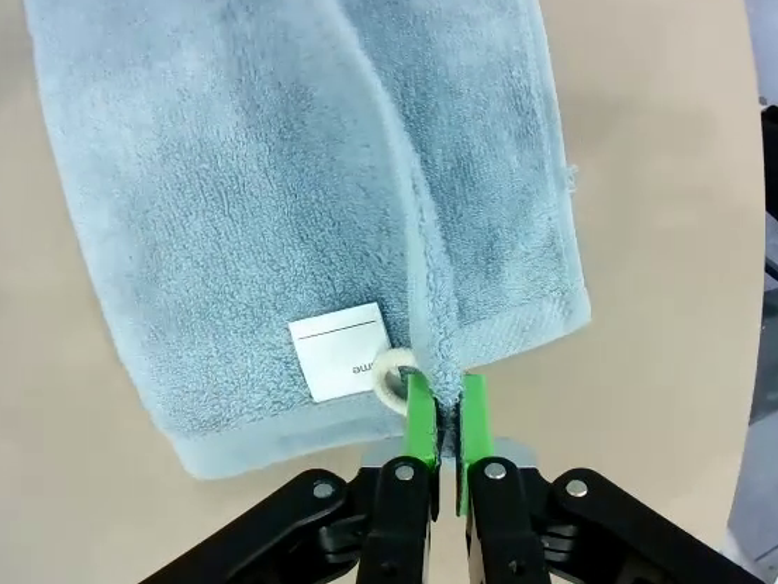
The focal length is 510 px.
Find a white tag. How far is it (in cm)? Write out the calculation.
Location: (339, 344)
Edges: (300, 363), (389, 342)
Size in the image = sqrt((389 - 300)^2 + (363 - 342)^2) = 91 px
Real size: about 3.5 cm
Depth = focal length * real size / size in the image = 510 * 3.5 / 91 = 19.6 cm
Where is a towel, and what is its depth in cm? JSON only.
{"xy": [303, 125], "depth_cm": 16.2}
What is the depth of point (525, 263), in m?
0.20
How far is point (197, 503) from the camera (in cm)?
21.0
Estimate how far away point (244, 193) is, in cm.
16.5
